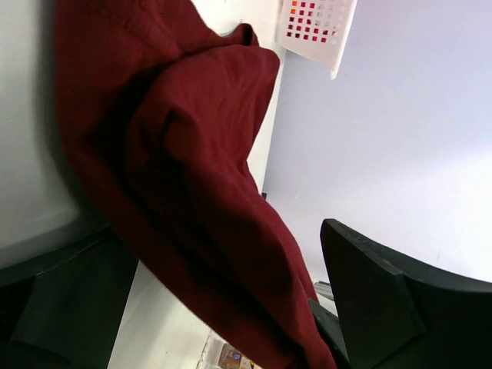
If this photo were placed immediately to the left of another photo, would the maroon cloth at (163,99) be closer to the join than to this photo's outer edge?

No.

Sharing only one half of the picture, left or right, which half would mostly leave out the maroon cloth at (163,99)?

Right.

